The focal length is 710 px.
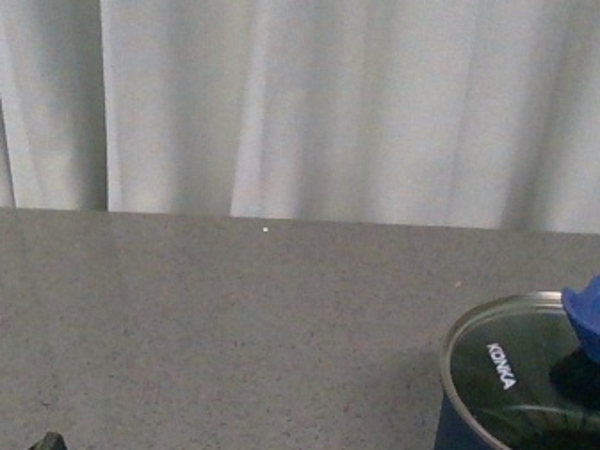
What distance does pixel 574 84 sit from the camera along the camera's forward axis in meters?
0.686

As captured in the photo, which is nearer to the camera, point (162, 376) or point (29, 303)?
point (162, 376)

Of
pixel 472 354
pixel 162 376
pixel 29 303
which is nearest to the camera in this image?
pixel 472 354

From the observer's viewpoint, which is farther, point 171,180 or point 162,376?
point 171,180

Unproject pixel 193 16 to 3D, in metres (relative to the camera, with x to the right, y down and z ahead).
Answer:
(-0.099, -0.191, 0.684)

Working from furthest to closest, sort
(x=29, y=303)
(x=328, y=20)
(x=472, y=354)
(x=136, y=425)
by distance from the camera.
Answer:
(x=328, y=20)
(x=29, y=303)
(x=136, y=425)
(x=472, y=354)

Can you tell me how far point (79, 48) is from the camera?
708 millimetres

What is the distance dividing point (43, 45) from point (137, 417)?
15.59 inches

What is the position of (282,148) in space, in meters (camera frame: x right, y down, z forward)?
(-0.018, -0.074, 0.721)

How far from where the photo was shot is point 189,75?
0.706 m

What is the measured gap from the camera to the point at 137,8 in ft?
2.175

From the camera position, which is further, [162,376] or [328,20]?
[328,20]

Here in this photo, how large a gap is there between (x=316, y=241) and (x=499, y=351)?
0.333m

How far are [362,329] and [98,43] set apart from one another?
0.391 meters

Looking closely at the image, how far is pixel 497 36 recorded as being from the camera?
65.9cm

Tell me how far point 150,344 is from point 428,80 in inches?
13.69

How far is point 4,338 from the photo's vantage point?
53.3 centimetres

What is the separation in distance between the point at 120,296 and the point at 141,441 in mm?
191

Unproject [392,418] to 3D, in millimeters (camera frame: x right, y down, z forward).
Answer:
(61, 128, 459)

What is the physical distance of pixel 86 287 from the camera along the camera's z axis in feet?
2.000

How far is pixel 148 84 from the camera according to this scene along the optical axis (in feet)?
2.285

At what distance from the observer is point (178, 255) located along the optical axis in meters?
0.672

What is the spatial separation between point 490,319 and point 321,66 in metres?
0.359
